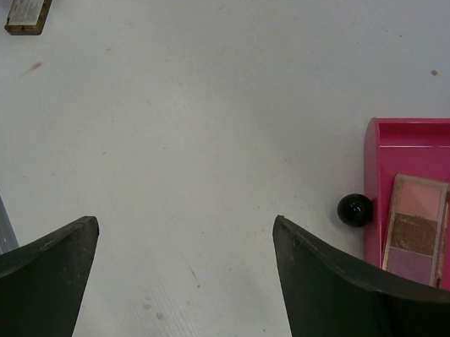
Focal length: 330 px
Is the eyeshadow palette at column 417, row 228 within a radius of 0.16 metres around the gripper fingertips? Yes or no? no
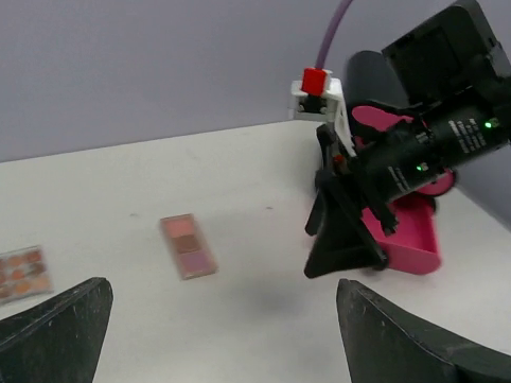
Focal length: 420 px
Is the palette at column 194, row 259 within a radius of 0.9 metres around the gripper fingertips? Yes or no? yes
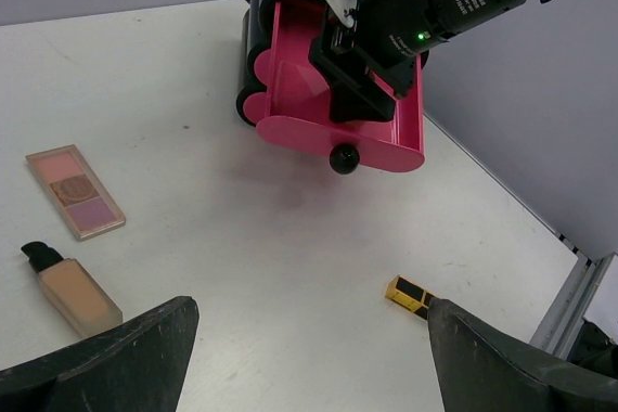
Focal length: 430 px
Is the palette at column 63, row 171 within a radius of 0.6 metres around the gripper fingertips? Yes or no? yes
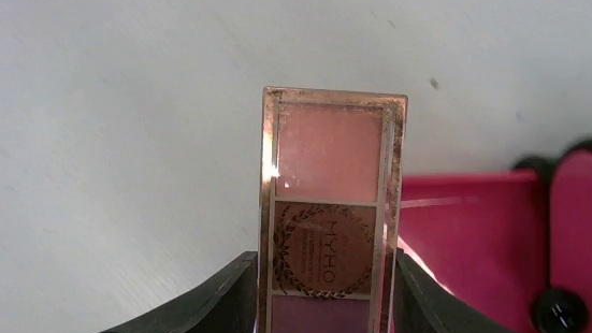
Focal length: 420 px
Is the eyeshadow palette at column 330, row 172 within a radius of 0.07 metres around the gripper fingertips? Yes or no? yes
